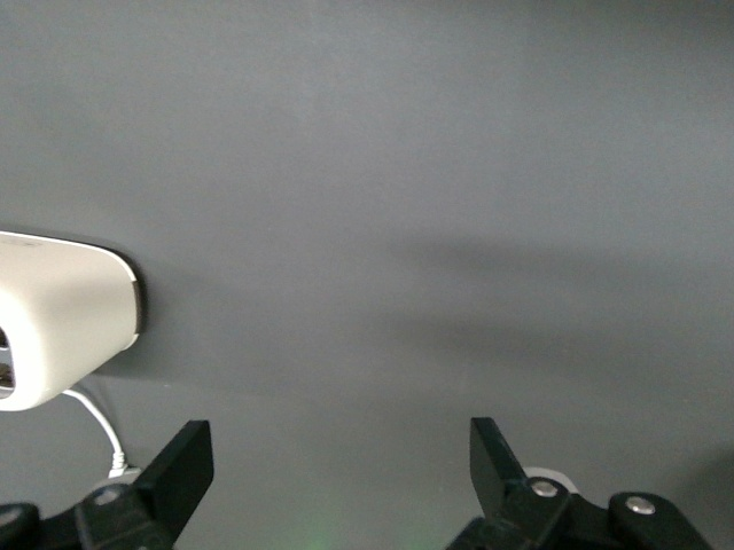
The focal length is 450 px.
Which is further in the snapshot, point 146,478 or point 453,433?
point 453,433

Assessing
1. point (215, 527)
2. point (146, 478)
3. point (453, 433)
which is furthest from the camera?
point (215, 527)

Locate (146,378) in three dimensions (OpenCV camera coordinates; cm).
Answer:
(-29.6, 13.0, 58.3)

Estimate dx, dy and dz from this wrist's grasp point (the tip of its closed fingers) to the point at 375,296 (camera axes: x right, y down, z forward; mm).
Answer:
(16, -43, 354)

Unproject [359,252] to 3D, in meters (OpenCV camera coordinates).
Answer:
(-0.012, -0.031, 0.504)

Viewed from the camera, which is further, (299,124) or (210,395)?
(210,395)

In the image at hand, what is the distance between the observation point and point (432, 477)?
58.9 cm

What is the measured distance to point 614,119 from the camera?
0.437 metres

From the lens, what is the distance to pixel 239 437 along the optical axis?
0.598 m

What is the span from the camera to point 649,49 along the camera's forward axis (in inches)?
16.39

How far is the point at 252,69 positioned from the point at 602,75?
1.139 feet

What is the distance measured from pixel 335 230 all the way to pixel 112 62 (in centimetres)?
29.3

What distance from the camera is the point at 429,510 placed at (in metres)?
0.607

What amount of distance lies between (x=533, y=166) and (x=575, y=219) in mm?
73

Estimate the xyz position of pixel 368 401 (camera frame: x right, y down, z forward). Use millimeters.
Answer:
(-2, 154, 562)

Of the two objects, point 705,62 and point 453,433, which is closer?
point 705,62

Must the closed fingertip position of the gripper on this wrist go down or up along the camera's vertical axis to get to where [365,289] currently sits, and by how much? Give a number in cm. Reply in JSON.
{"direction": "up", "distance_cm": 5.1}

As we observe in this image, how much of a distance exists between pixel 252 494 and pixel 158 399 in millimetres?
189

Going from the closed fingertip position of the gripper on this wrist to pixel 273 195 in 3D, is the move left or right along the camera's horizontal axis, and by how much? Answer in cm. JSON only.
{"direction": "left", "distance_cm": 9.7}

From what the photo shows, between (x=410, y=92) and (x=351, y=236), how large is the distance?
162 mm

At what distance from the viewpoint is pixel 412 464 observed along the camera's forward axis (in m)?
0.586

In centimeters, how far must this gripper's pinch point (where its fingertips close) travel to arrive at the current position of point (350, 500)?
51.2

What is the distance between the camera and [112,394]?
1.952 ft

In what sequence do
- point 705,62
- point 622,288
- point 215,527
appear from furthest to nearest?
1. point 215,527
2. point 622,288
3. point 705,62

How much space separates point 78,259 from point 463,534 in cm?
52.2

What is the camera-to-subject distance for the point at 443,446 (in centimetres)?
57.3

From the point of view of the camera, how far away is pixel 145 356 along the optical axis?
0.573m
